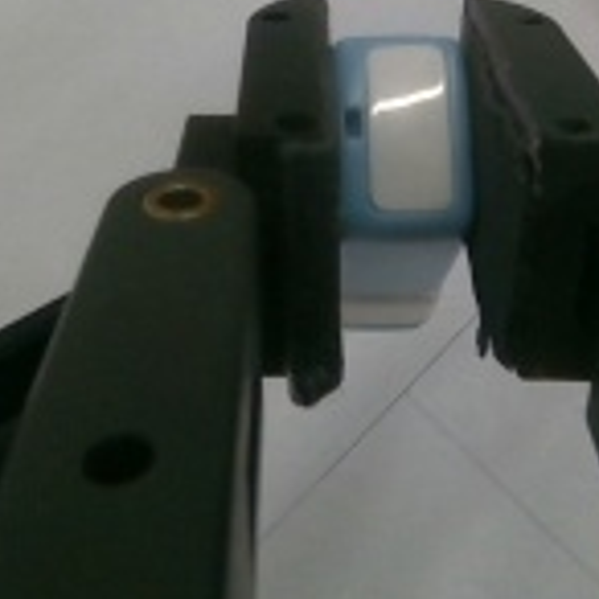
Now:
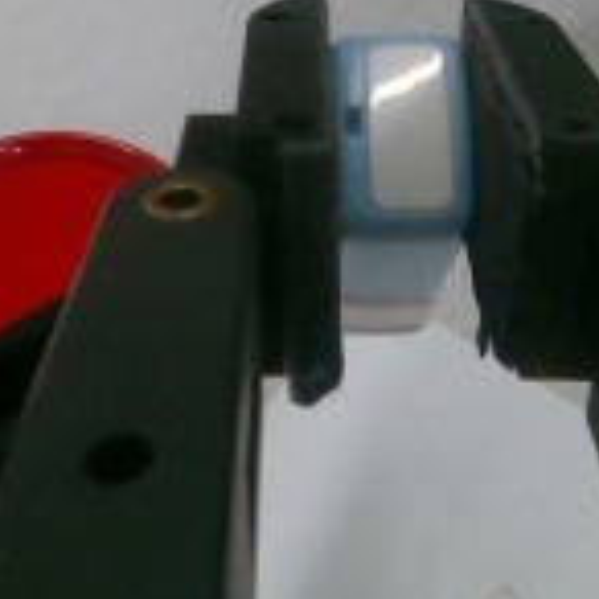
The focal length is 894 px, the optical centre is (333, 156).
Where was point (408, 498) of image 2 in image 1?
out of view
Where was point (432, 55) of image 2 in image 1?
moved
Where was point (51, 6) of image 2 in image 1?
out of view
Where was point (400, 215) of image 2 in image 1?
moved
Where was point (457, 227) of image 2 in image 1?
on the gripper
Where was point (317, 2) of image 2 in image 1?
on the gripper
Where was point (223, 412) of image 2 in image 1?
on the gripper
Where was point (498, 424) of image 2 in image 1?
out of view
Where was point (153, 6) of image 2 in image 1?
out of view
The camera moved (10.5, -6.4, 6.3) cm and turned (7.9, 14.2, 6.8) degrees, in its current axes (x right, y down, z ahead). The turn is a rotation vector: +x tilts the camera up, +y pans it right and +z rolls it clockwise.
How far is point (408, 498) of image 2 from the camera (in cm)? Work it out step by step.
Same point in image 1: out of view, so can't triangulate
Depth by eye ≈ 19.7 cm
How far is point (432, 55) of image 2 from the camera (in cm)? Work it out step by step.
Same point in image 1: it moved, so can't triangulate
Depth by eye ≈ 10.7 cm
